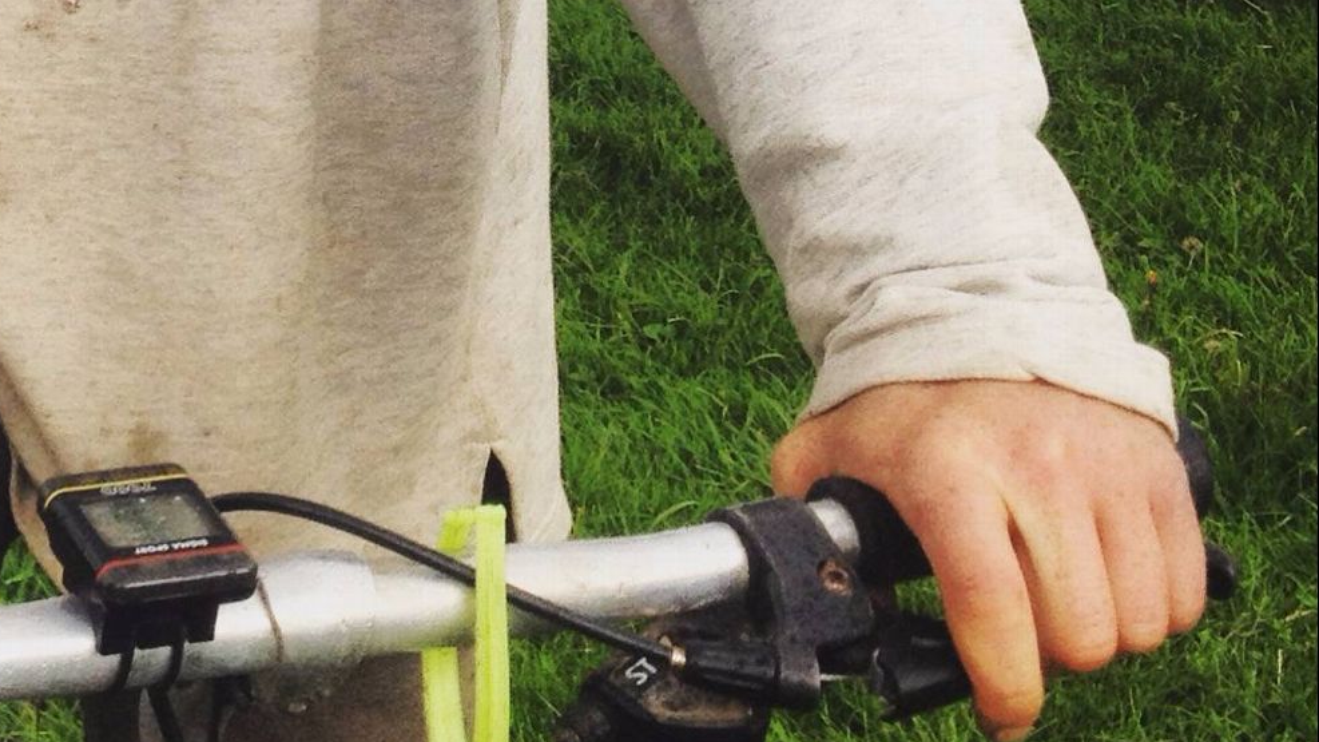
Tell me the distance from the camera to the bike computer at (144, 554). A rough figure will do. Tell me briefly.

Looks like 32 in.

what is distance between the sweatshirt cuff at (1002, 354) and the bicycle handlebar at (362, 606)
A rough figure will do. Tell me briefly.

7 in or so.

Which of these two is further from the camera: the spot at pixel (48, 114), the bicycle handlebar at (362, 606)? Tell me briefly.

The spot at pixel (48, 114) is further away.

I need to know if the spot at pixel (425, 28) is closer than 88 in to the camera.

yes

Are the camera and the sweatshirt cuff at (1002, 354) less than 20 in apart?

no

